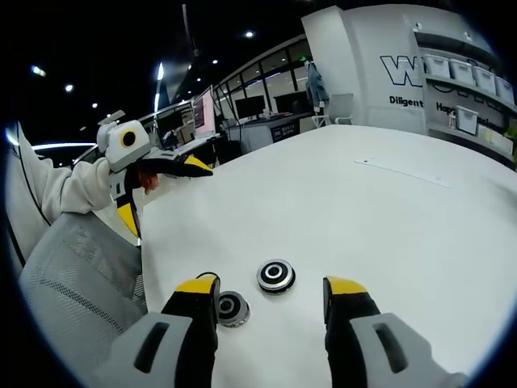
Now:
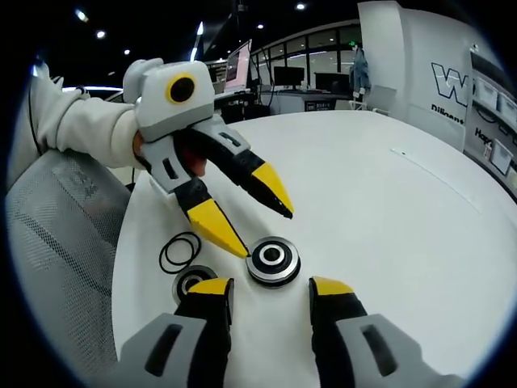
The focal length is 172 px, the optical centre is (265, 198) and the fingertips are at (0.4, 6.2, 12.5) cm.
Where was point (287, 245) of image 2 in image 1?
[284, 263]
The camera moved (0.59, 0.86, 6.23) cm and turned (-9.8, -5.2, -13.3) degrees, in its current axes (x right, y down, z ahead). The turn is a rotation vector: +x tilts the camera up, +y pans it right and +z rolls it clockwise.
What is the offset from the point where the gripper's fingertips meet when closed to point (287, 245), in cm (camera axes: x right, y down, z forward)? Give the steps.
In image 1: (284, 263)
Lens distortion: too large to triangulate
Depth: about 13.4 cm
Right of the camera = (x - centre x) * depth / focal length = (287 - 265) * 13.4 / 172 = 1.7 cm
Down from the camera = (y - centre y) * depth / focal length = (245 - 198) * 13.4 / 172 = 3.7 cm
From the fingertips = (right, down, depth) - fingertips = (1.7, 3.7, 13.4) - (0.4, 6.2, 12.5) = (1.3, -2.5, 0.9) cm
Between the fingers? no
